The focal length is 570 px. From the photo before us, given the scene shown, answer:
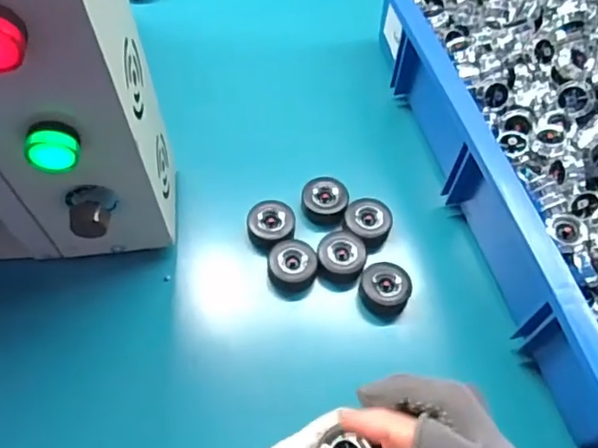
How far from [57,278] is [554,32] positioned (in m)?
0.44

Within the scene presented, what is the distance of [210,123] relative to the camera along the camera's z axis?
77.1 cm

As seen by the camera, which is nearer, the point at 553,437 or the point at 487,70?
the point at 553,437

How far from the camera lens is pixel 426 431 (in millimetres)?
297

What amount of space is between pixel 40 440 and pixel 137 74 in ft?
1.00

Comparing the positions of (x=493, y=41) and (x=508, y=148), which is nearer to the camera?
(x=508, y=148)

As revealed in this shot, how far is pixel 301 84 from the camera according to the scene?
0.80 meters

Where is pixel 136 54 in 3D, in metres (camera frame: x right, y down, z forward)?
(-0.100, -0.104, 0.347)

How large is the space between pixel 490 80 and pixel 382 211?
12.6 cm

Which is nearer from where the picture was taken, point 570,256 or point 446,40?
point 570,256

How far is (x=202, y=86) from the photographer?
768 mm

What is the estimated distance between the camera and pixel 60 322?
1.541ft

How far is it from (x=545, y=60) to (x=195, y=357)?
1.281 feet

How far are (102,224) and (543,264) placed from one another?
0.28m

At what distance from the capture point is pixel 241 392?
56.0 cm

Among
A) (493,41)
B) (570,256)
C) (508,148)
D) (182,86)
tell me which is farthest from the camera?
(182,86)

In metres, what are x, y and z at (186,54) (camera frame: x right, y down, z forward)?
(-0.150, -0.226, 0.756)

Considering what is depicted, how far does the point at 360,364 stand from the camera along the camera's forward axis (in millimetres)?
585

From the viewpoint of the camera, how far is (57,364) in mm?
467

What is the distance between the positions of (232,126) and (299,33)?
160 mm

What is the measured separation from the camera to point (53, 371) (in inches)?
18.31

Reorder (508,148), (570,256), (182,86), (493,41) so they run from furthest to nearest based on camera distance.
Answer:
(182,86)
(493,41)
(508,148)
(570,256)

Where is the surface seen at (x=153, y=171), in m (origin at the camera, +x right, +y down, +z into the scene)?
(-0.098, -0.035, 0.381)
